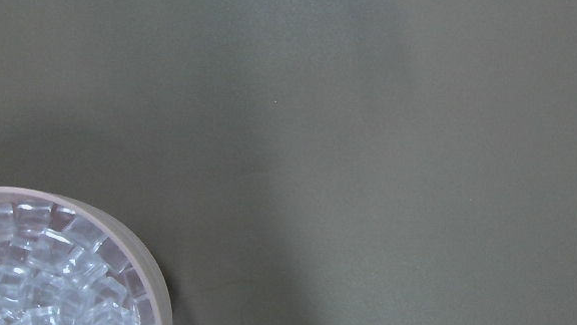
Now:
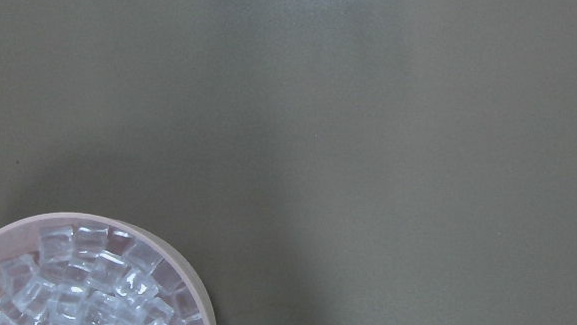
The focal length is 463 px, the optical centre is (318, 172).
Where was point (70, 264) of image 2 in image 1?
[11, 243]
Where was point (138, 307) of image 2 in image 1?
[85, 287]
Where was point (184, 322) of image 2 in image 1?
[136, 302]
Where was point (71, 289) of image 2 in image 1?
[13, 270]
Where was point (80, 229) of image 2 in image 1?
[20, 206]
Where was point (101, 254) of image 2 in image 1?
[44, 232]
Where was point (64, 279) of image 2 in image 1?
[6, 260]
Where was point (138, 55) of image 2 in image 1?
[83, 20]
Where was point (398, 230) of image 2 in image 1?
[365, 200]
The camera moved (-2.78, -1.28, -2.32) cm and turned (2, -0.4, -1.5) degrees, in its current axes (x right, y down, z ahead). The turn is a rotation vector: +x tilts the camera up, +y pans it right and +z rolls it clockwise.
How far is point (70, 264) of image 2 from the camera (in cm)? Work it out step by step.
Same point in image 1: (11, 243)
Lens distortion: small
Corrected for the turn = (11, 243) rotated by (-2, 0.4, 1.5) degrees = (12, 251)
Shift in x = 12 − 70 = -58 px
Pixels from centre = 12 − 318 = -306 px
Depth = (focal length × move right − pixels from centre × move ahead) ÷ shift = (463 × (-2.78) − (-306) × (-2.32)) ÷ (-58) = (-1287.14 − 709.92) ÷ (-58) = -1997.06 ÷ (-58) = 34.4 cm
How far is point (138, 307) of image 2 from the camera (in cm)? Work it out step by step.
Same point in image 1: (85, 287)
Lens distortion: small
Corrected for the turn = (85, 287) rotated by (-2, 0.4, 1.5) degrees = (84, 298)
Shift in x = 84 − 138 = -54 px
Pixels from centre = 84 − 318 = -234 px
Depth = (focal length × move right − pixels from centre × move ahead) ÷ shift = (463 × (-2.78) − (-234) × (-2.32)) ÷ (-54) = (-1287.14 − 542.88) ÷ (-54) = -1830.02 ÷ (-54) = 33.9 cm
